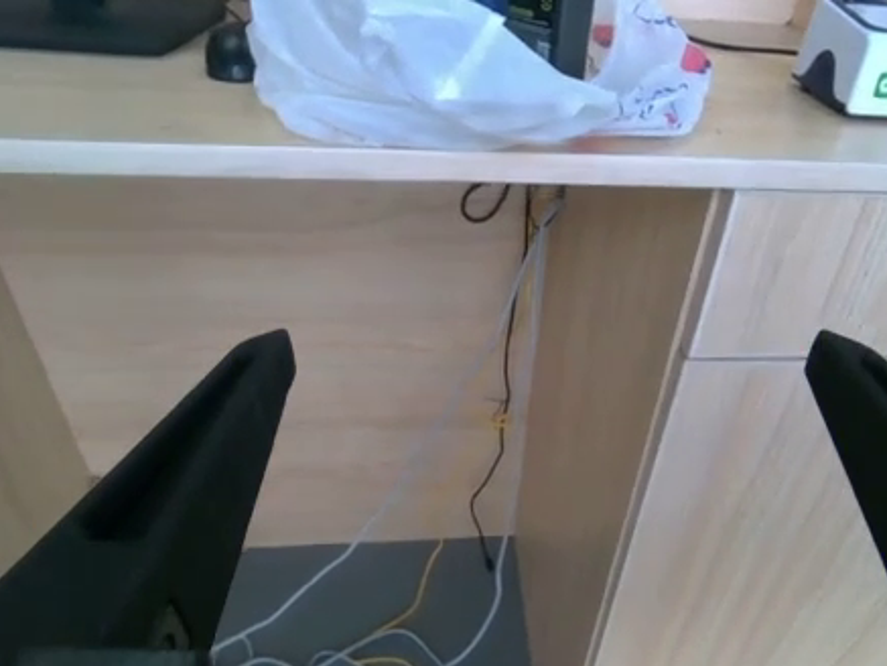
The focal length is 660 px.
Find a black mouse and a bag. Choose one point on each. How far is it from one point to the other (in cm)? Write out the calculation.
Black mouse: at (230, 61), depth ≈ 45.7 cm
Bag: at (382, 72), depth ≈ 29.6 cm
Gap in the image plane ≈ 15.8 cm
Depth gap = 45.7 − 29.6 = 16.1 cm
Total distance = √(gap in the image plane² + depth gap²) = √(15.8² + 16.1²) = 22.6 cm
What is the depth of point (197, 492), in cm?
8.8
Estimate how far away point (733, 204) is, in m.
0.410
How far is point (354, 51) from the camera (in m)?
0.343
